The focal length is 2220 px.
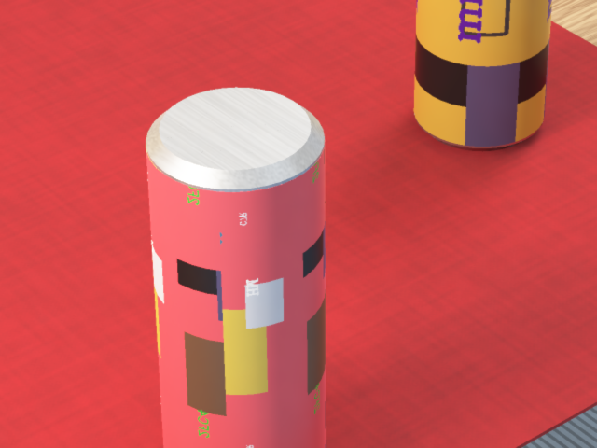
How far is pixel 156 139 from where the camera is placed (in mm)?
652

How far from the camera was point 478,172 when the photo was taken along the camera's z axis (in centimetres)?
87.4

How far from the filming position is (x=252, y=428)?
0.69 metres

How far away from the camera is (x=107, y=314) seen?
31.54 inches

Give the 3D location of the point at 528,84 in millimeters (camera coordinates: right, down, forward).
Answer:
(90, -55, 870)

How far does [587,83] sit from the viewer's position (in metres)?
0.93

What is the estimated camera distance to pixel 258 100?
2.188 ft

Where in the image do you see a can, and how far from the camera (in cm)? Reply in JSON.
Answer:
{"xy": [239, 270], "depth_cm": 65.2}

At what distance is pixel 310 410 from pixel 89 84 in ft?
0.91

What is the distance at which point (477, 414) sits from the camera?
2.472 feet

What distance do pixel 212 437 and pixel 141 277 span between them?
0.14m

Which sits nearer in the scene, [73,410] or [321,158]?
[321,158]

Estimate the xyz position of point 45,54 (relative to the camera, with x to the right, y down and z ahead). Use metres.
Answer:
(-0.109, -0.073, 0.950)

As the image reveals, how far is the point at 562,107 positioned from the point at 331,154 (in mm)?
101

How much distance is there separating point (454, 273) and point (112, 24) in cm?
23.1

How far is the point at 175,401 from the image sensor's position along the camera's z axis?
69.3 centimetres

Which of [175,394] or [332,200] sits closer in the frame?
[175,394]

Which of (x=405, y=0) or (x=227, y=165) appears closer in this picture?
(x=227, y=165)
